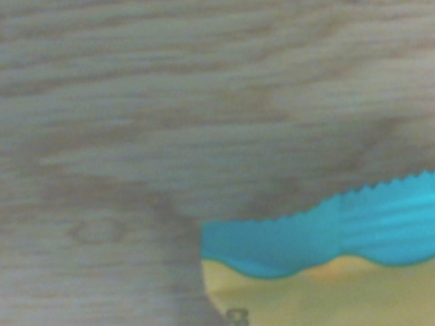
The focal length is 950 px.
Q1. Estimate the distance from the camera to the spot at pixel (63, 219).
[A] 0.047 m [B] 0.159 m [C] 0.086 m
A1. B

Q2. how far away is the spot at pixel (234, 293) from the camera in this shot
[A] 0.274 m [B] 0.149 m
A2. B

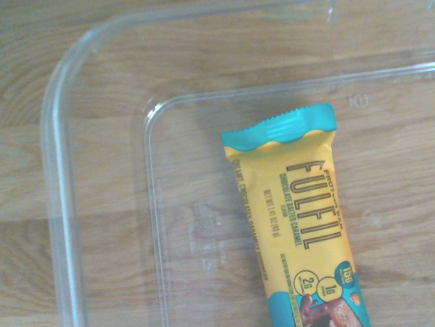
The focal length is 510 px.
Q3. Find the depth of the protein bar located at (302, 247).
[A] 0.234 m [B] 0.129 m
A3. A

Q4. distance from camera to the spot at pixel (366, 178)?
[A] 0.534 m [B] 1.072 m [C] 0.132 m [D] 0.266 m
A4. D

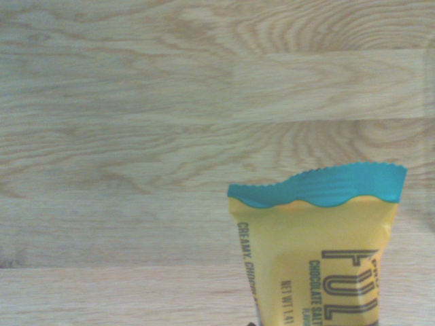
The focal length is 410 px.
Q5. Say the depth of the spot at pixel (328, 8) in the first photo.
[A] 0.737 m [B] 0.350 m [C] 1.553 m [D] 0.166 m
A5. D

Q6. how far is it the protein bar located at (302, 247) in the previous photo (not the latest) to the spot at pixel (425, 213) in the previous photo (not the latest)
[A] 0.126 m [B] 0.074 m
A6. B

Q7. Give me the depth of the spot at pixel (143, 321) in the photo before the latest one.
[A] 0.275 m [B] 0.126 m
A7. A

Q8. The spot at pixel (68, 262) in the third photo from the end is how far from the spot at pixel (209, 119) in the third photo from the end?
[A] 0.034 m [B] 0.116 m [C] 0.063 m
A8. A

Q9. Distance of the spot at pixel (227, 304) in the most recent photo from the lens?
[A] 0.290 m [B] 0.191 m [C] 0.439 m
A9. A

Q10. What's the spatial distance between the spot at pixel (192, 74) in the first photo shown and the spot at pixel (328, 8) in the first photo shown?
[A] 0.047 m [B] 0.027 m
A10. B

